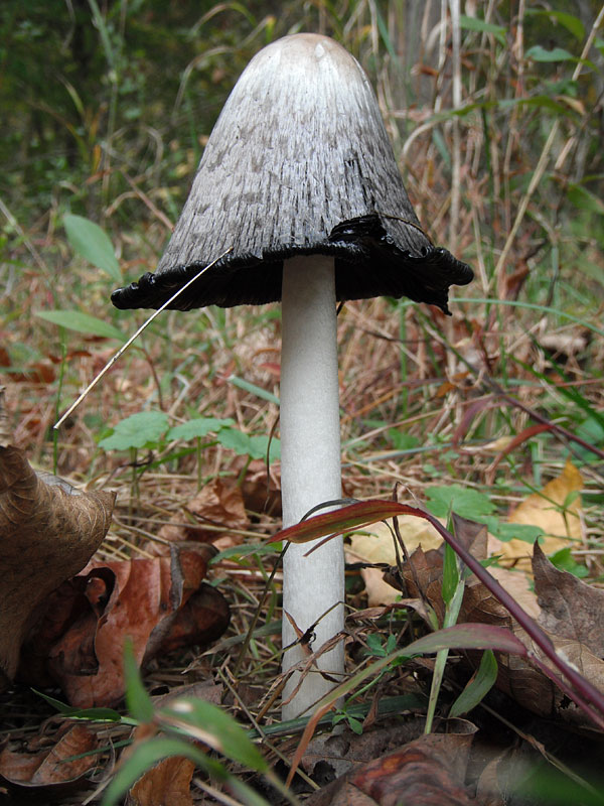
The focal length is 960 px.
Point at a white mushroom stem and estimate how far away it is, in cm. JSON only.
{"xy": [309, 468], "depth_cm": 27.4}
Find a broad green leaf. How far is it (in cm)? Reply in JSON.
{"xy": [213, 729], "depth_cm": 16.7}
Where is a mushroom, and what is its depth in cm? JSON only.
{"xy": [308, 260], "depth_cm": 27.3}
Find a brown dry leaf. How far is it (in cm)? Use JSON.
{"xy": [124, 615], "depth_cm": 28.5}
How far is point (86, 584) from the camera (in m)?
0.287
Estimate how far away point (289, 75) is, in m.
0.257
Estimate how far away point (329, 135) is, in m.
0.253
